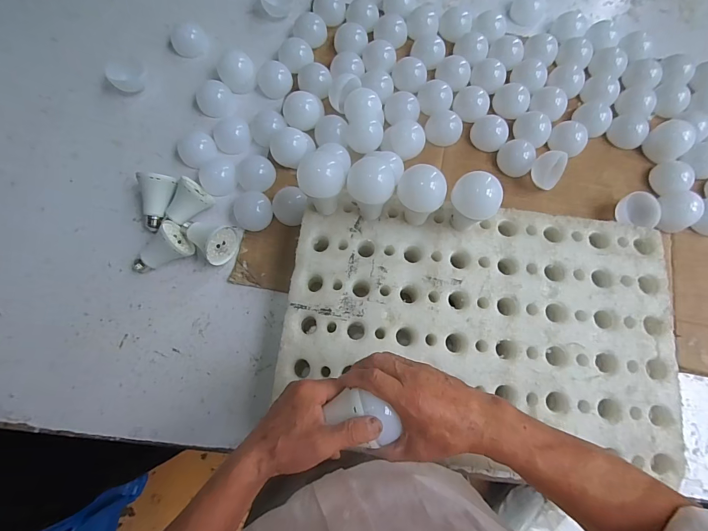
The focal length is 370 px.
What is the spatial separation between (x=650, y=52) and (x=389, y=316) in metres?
0.765

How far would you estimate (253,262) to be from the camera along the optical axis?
0.620 m

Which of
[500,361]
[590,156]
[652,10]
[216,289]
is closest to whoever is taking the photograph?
[500,361]

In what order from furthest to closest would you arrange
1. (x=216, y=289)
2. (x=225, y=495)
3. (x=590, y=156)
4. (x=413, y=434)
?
(x=590, y=156) → (x=216, y=289) → (x=413, y=434) → (x=225, y=495)

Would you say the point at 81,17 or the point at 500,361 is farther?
the point at 81,17

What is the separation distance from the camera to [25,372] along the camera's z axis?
565mm

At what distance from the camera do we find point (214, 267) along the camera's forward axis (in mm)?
614

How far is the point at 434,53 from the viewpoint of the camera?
71.5cm

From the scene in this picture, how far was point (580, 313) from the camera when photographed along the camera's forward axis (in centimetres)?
53.5

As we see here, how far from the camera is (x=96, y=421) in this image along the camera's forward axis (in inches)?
21.93

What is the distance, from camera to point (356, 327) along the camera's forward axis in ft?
1.872

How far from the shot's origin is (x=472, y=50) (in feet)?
2.352

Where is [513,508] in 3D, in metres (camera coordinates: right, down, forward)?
(0.320, 0.488, 0.738)

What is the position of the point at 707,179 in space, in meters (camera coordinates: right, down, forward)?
(0.640, -0.155, 0.666)

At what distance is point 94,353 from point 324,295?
1.233ft

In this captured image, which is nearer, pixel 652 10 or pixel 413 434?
pixel 413 434

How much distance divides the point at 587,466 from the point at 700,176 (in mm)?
645

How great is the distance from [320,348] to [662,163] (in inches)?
27.35

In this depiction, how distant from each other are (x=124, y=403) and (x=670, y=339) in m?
0.805

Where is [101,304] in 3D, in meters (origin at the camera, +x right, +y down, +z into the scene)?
(-0.410, 0.064, 0.598)

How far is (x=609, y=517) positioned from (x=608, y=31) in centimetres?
84.8

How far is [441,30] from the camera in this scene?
733 millimetres

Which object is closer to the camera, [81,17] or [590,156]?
[590,156]
